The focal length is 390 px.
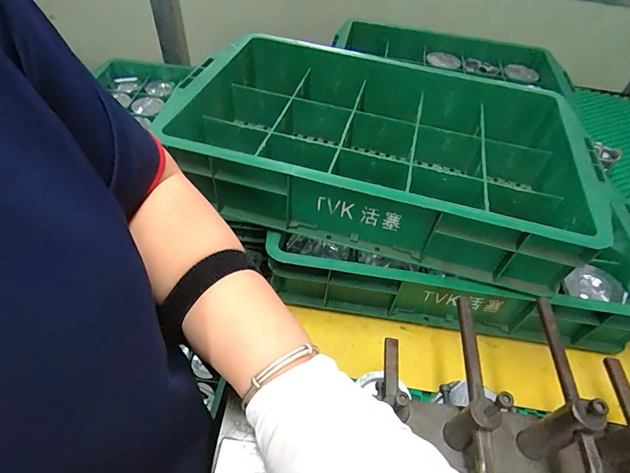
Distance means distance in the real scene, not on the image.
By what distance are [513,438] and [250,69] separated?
1.915 ft

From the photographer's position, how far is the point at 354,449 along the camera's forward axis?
0.220 meters

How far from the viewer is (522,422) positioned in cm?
31.7

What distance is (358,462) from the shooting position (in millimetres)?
215

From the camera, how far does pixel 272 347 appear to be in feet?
0.835

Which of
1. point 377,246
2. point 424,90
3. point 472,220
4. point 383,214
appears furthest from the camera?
point 424,90

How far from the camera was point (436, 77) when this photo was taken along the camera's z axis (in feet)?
1.957

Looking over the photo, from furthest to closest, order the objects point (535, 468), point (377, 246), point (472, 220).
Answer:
point (377, 246) > point (472, 220) > point (535, 468)

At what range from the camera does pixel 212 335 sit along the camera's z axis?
10.17 inches

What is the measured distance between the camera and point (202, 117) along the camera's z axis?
52.2cm

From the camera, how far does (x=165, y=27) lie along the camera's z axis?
1.239m

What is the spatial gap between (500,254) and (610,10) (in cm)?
103.8

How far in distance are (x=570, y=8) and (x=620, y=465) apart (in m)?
1.170

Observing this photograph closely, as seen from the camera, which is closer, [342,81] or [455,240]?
[455,240]

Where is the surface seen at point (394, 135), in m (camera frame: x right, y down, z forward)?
(0.119, -0.151, 0.575)

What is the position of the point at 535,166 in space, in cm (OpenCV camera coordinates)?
(31.0, -9.8, 53.6)

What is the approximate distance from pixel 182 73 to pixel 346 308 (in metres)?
0.978

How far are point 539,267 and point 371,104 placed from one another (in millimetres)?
373

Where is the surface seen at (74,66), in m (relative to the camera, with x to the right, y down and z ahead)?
(-0.146, -0.103, 0.239)

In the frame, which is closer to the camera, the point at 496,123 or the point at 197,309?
the point at 197,309

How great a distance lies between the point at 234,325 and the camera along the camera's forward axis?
10.21 inches

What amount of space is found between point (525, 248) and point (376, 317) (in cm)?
21.1

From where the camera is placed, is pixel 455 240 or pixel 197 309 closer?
pixel 197 309
